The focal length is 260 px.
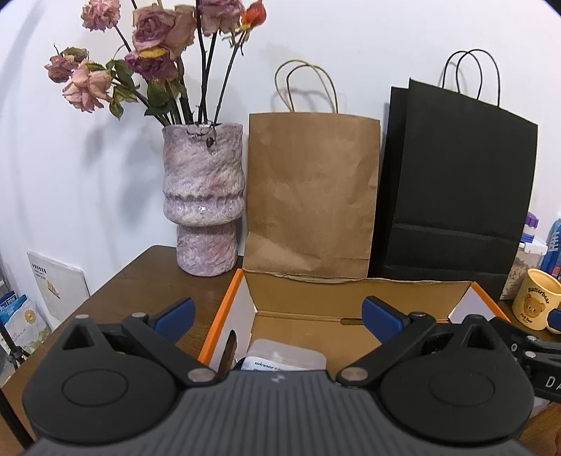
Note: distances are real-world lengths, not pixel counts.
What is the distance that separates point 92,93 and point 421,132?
44.3 centimetres

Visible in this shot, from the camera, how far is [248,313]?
311 millimetres

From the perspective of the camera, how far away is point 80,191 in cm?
55.3

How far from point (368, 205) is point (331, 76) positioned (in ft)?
0.754

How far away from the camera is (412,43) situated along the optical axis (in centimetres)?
32.7

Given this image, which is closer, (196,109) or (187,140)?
(187,140)

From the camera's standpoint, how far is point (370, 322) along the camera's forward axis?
0.126m

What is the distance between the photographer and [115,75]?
0.273m

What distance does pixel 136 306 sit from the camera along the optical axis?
338 mm

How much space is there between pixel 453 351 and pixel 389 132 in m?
0.386

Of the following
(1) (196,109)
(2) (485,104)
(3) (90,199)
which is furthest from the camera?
(3) (90,199)

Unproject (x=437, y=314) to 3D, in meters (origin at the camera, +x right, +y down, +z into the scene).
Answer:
(0.237, 0.119, 0.327)

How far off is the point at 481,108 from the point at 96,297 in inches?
25.87

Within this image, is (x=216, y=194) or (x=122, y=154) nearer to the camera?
(x=216, y=194)

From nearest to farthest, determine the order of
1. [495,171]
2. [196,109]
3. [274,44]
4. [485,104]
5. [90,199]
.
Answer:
[485,104]
[495,171]
[274,44]
[196,109]
[90,199]

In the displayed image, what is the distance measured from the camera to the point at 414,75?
1.156 feet

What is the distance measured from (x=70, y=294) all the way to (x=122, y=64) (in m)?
0.817

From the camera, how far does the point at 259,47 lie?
37.7 cm

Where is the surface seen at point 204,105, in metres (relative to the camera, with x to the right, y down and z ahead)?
(-0.100, -0.174, 0.313)

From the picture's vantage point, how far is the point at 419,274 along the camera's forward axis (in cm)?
36.0

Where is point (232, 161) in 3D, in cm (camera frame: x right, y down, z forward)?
(-6.9, -10.8, 37.4)

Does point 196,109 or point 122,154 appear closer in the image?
point 196,109

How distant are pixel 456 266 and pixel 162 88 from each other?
0.531 meters
